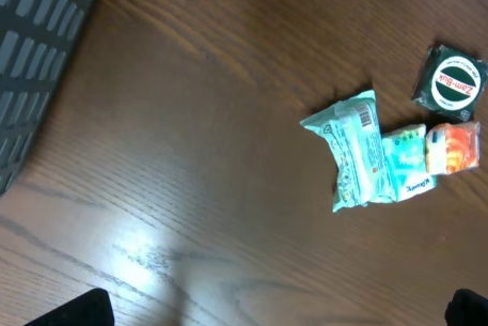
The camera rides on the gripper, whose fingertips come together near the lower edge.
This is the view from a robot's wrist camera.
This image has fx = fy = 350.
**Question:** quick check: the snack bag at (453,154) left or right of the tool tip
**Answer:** right

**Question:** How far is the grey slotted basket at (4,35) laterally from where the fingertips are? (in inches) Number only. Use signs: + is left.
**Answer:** 6.2

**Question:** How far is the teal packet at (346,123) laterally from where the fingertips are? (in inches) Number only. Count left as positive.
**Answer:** -2.7

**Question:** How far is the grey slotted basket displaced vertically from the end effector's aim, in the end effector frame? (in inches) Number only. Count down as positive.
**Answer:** -2.5

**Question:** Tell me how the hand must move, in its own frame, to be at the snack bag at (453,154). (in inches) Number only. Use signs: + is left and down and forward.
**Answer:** [-7.2, 2.1, 10.5]

